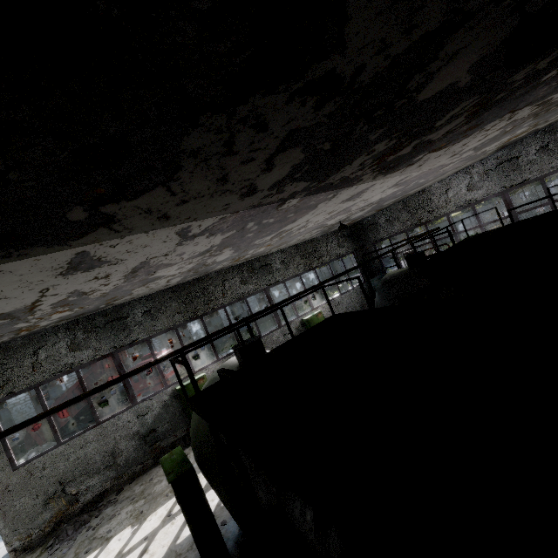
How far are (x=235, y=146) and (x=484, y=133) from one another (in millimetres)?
8474

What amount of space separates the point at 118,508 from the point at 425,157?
15.2m

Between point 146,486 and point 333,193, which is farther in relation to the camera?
point 146,486

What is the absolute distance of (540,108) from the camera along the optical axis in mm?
7773

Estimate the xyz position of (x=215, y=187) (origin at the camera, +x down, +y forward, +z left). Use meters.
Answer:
(-1.37, 4.18, 0.95)

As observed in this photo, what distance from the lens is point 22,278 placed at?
15.2ft

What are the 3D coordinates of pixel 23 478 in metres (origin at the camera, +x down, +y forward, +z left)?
(6.95, 9.73, 8.93)

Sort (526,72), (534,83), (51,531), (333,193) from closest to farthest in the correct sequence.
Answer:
1. (526,72)
2. (534,83)
3. (333,193)
4. (51,531)

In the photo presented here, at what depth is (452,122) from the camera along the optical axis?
5.77 metres

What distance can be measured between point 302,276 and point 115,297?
3834cm

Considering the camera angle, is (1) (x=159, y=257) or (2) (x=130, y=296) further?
(2) (x=130, y=296)

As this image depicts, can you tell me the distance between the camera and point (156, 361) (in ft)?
23.4

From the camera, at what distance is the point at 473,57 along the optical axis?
3471 millimetres

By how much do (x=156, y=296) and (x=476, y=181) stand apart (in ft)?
54.9

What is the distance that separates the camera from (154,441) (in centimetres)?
1189

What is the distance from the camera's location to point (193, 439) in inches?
262

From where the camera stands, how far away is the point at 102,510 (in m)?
9.98

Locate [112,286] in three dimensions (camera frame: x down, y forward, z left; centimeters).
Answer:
(21, 809, 482)

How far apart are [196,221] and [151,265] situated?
2.85 metres

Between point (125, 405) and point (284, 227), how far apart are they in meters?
16.3

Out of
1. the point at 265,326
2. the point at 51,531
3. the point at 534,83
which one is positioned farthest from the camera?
the point at 265,326

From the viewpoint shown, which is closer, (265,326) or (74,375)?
(74,375)

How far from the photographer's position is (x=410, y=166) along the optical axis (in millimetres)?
8336
